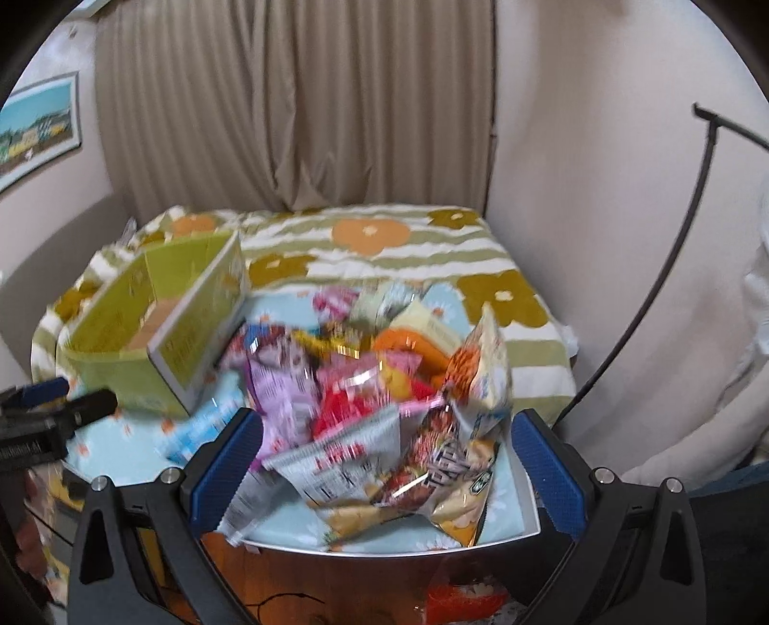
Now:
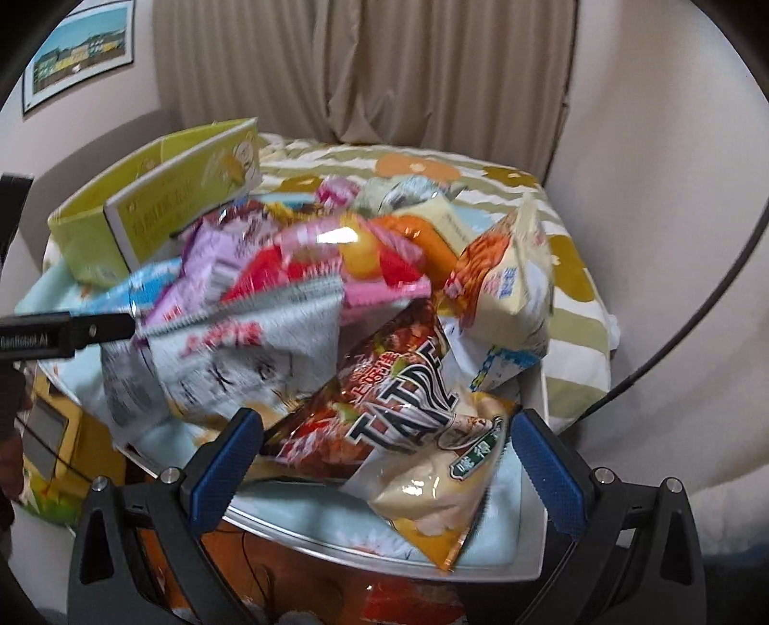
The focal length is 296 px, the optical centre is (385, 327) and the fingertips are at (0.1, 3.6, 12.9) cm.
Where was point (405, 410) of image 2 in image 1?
[450, 465]
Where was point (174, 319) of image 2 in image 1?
[287, 450]
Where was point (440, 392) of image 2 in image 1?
[461, 450]
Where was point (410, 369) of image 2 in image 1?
[447, 443]
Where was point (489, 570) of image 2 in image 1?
[507, 538]
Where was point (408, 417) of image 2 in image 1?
[452, 469]
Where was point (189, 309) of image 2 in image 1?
[288, 438]
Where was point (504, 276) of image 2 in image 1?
[481, 383]
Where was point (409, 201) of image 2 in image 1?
[396, 308]
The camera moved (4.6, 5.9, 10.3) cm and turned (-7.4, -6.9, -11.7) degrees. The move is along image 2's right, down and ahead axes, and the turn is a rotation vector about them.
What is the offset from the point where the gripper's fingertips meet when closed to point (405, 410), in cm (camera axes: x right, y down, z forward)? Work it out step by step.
In image 1: (450, 465)
Lens distortion: too large to triangulate
Depth by eye ≈ 11.1 cm
Right of the camera = (x − centre x) × depth ÷ focal length = (405 − 385) × 11.1 ÷ 296 = 0.8 cm
Down from the camera = (y − centre y) × depth ÷ focal length = (410 − 327) × 11.1 ÷ 296 = 3.1 cm
From the fingertips = (right, down, depth) − fingertips = (0.8, 3.1, 11.1) − (0.1, 3.6, 12.9) = (0.7, -0.5, -1.8) cm
Would the fingertips close on that exact spot? yes
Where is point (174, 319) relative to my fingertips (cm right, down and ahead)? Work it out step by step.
In image 1: (287, 450)
Lens distortion: too large to triangulate
Depth by eye ≈ 12.0 cm
Right of the camera ≈ -10.6 cm
Down from the camera ≈ -0.4 cm
From the fingertips = (right, down, depth) − fingertips = (-10.6, -0.4, 12.0) − (0.1, 3.6, 12.9) = (-10.7, -4.0, -0.9) cm
Would the fingertips close on that exact spot? no
